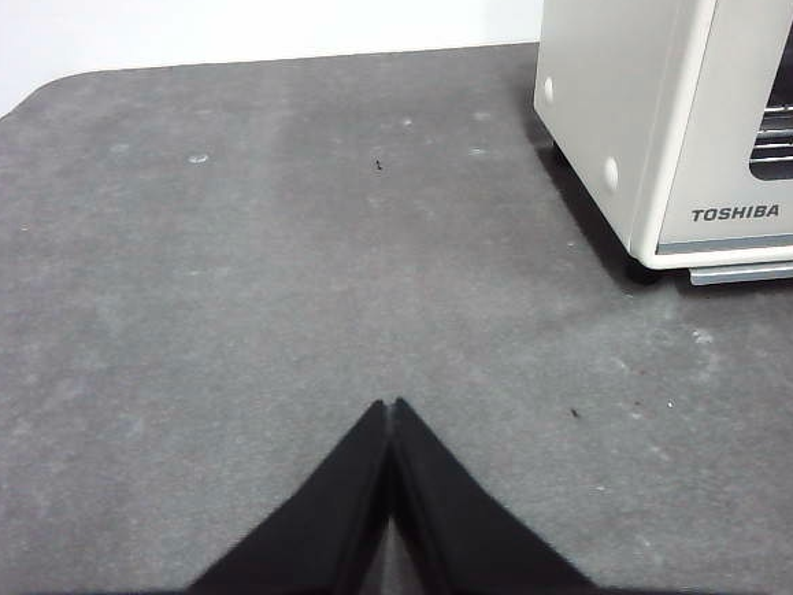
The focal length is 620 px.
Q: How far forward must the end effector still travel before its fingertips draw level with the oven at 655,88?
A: about 17.5 cm
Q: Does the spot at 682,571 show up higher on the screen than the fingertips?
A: no
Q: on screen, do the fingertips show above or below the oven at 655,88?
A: below
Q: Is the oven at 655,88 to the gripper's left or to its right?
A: right
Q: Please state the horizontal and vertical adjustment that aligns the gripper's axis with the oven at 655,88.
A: right 11.3 cm, up 4.9 cm
